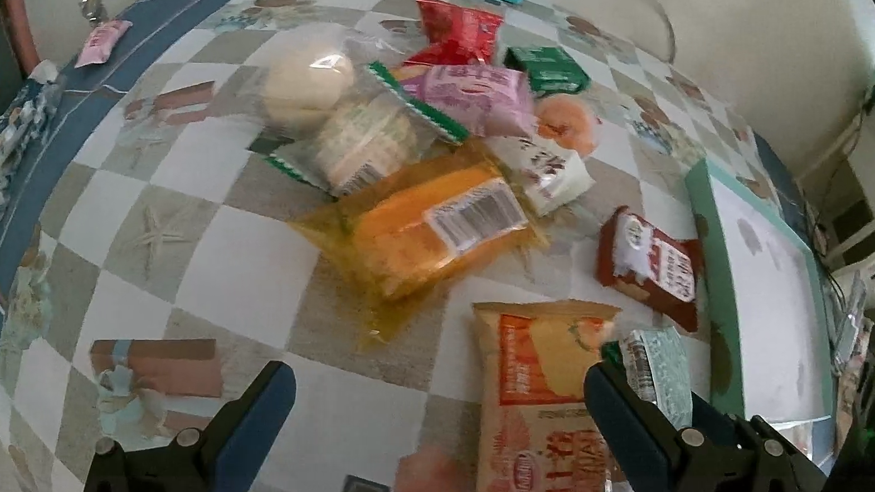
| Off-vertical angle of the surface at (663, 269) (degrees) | 85 degrees |
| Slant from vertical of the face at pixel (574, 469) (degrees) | 71 degrees |
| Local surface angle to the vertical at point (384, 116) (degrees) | 70 degrees |
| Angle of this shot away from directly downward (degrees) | 29 degrees |
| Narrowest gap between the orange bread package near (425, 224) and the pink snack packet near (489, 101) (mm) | 11 mm |
